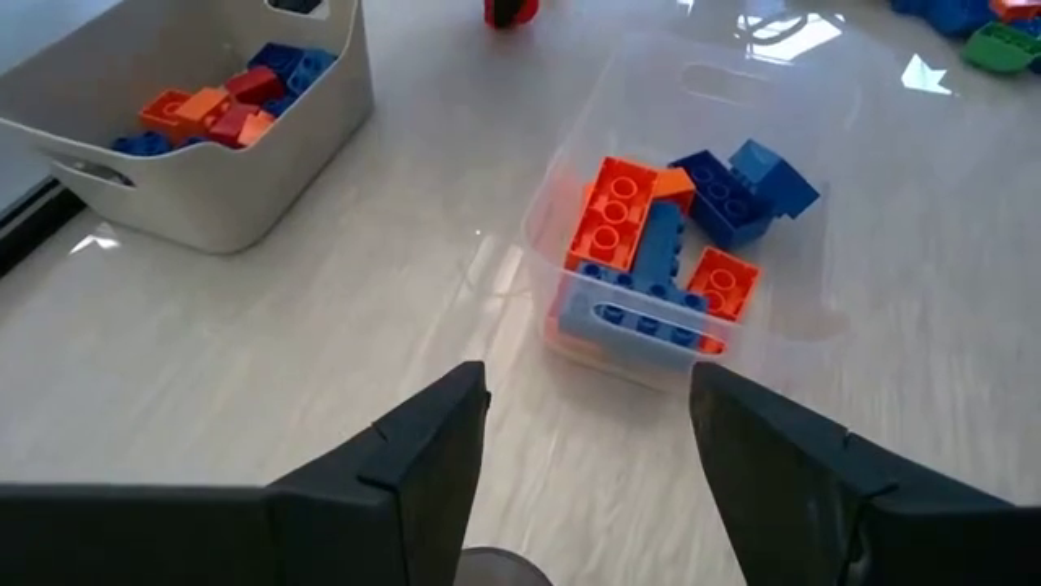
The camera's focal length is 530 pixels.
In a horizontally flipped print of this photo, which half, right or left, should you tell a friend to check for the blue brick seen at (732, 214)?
Left
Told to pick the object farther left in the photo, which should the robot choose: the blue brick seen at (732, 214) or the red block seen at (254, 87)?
The red block
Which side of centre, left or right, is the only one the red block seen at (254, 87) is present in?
Left
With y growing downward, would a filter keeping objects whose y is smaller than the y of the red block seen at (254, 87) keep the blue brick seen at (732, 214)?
No
